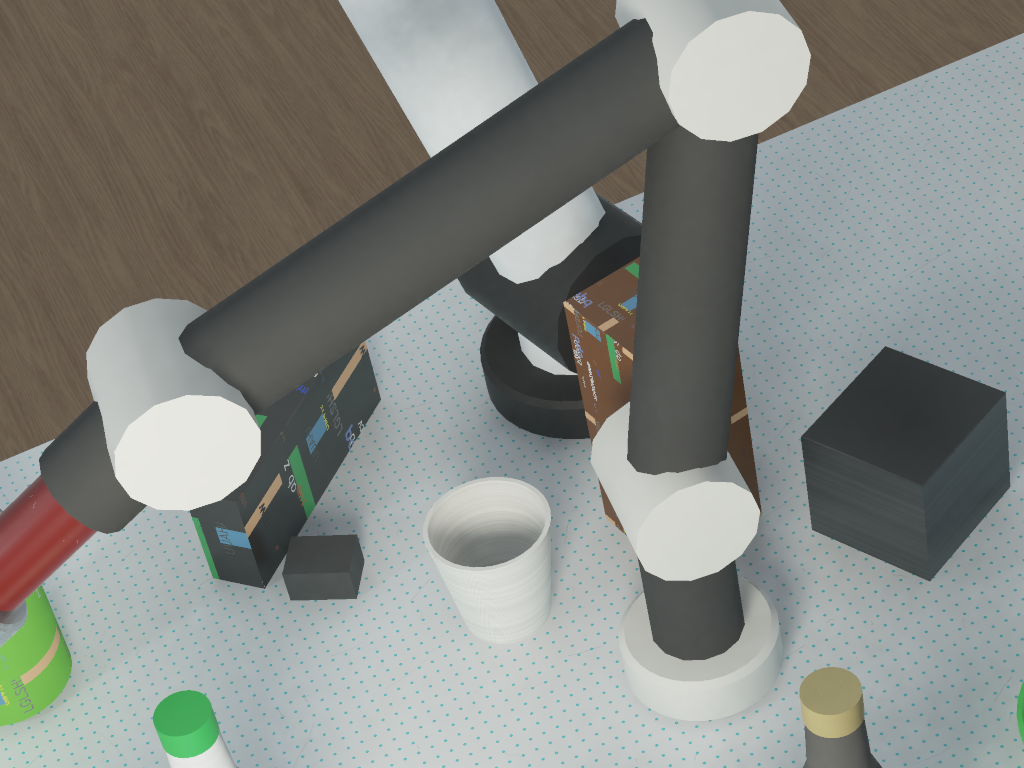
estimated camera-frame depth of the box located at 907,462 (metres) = 1.55
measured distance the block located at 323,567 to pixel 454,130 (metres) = 0.30
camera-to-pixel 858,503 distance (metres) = 1.59
